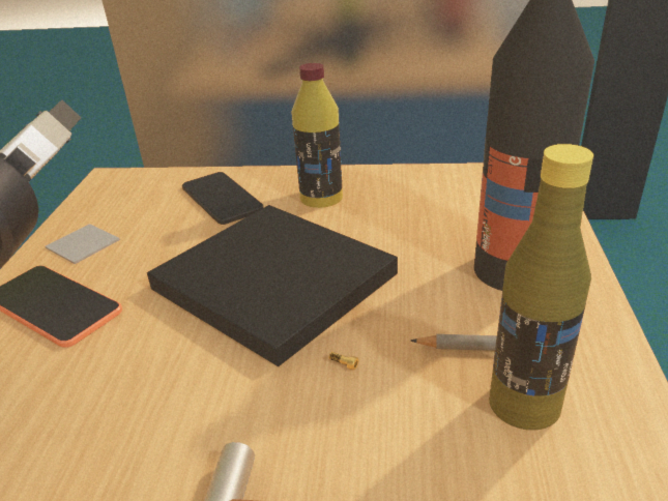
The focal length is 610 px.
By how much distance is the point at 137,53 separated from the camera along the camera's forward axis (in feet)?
3.560

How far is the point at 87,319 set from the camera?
642 millimetres

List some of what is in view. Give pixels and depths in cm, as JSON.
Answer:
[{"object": "tile", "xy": [82, 243], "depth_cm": 78.3}, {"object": "marker", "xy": [459, 342], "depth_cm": 57.6}, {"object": "bottle", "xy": [317, 140], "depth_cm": 78.1}, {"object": "box", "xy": [273, 281], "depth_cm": 65.4}]

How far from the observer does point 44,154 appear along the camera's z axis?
38.2 centimetres

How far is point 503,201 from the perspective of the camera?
60.4 cm

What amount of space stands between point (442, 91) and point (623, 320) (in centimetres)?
58.9

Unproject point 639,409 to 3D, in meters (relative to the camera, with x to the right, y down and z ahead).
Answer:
(0.256, 0.133, 0.511)

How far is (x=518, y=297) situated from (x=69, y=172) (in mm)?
2619

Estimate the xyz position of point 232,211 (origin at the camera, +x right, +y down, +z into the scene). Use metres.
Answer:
(-0.136, -0.052, 0.821)

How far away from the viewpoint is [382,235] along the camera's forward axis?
2.511 ft

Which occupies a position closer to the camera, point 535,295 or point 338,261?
point 535,295

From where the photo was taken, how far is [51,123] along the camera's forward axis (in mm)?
407

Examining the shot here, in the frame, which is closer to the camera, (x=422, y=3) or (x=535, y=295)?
(x=535, y=295)

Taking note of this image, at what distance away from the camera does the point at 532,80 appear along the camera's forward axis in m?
0.532

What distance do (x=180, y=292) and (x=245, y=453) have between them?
23.2 cm

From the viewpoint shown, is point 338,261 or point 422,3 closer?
point 338,261

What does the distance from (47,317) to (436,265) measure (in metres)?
0.430

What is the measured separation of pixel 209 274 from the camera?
67.0 cm
